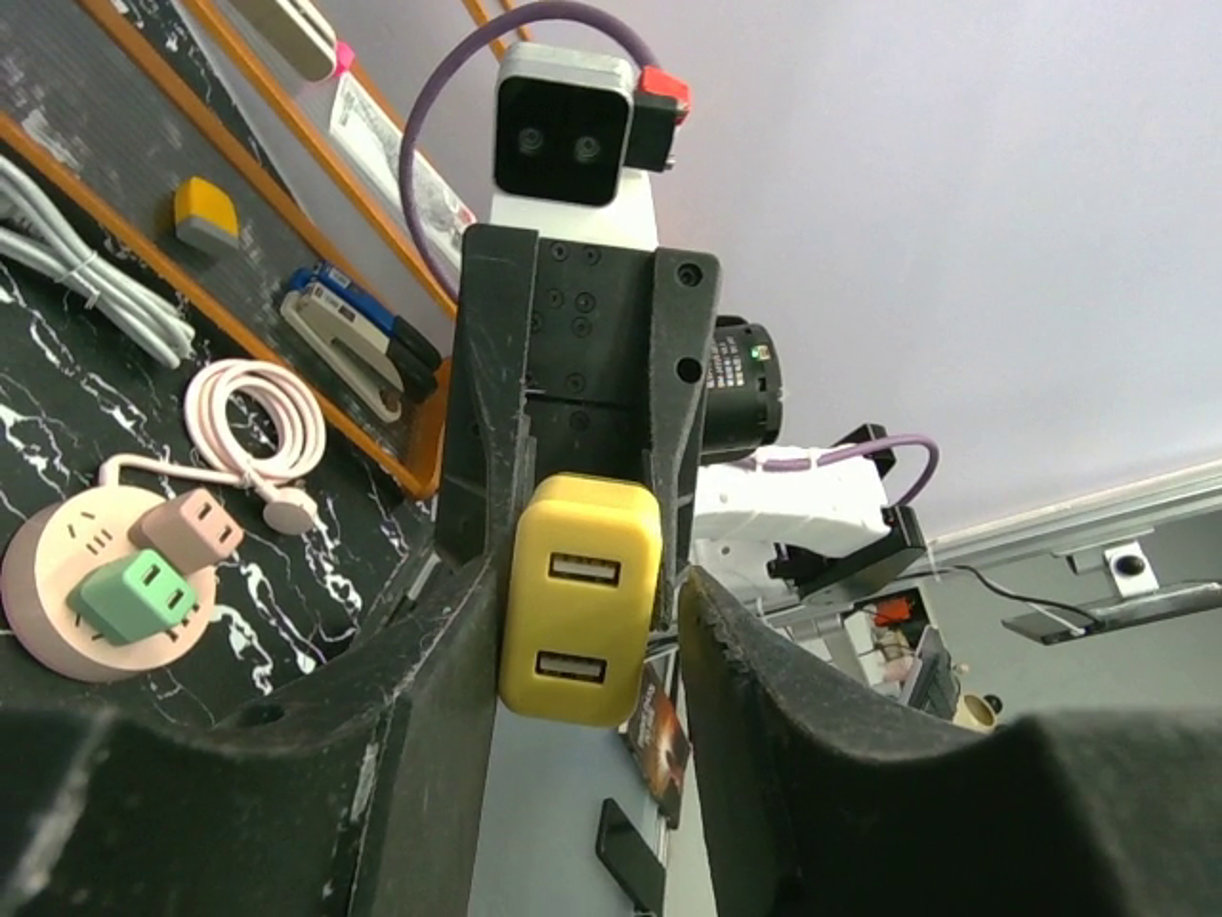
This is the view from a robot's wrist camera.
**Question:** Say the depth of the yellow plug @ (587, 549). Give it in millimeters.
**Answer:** 130 millimeters

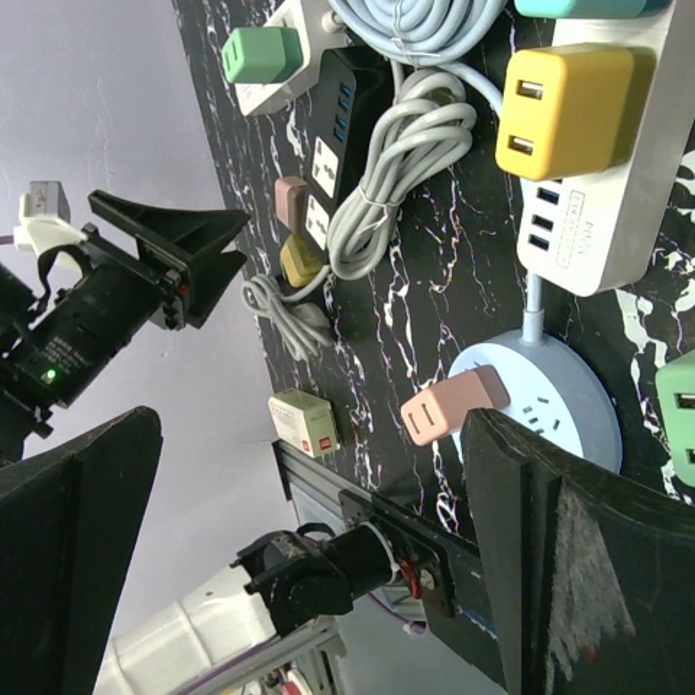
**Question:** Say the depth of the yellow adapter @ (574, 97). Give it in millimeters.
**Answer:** 180 millimeters

